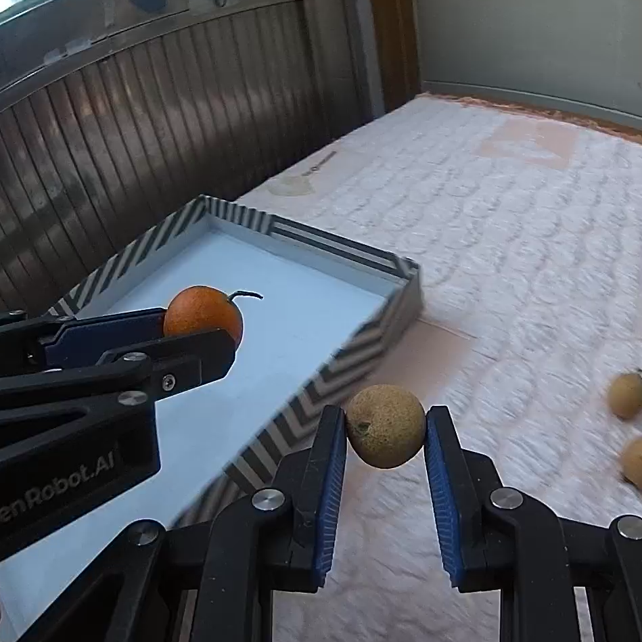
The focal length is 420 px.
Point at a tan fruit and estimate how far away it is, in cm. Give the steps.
Location: (385, 425)
Edges: (385, 384), (385, 469)
Size in pixels = 469 - 384 = 85 px
Real size ~ 2.4 cm
Distance = focal length * real size / size in pixels = 420 * 2.4 / 85 = 11.9 cm
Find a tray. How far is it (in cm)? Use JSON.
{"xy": [306, 233], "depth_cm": 27.6}
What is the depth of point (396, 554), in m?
0.155
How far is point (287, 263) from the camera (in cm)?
30.2
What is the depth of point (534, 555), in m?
0.060
